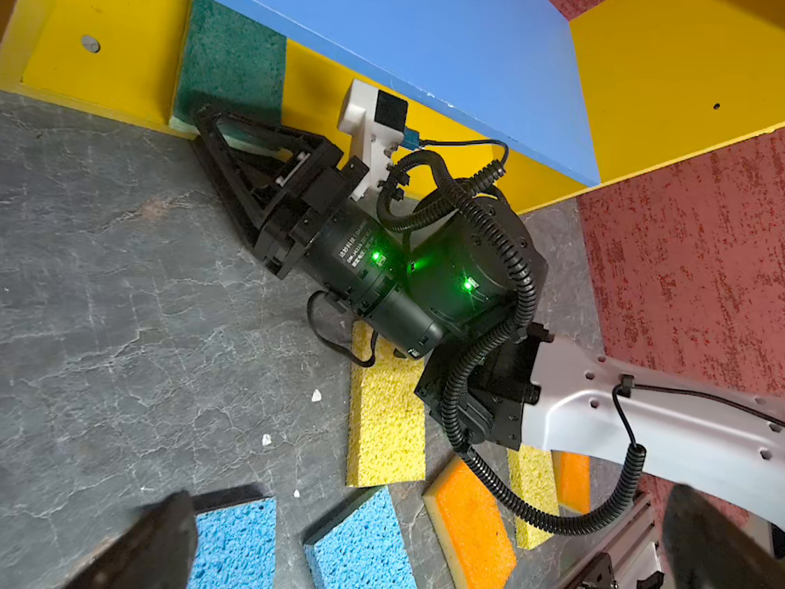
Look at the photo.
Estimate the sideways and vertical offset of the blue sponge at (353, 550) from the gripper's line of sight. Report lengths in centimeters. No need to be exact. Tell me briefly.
5 centimetres to the left and 25 centimetres down, roughly.
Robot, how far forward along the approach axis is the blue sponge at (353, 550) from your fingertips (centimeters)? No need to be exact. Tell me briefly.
Roughly 15 centimetres ahead of the tips.
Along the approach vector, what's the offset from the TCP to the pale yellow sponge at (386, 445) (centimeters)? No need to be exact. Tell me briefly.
The pale yellow sponge at (386, 445) is 22 centimetres ahead.
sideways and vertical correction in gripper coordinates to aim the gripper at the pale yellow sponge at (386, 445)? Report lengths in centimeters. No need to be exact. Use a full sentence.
Move the gripper 3 centimetres to the left and 22 centimetres down.
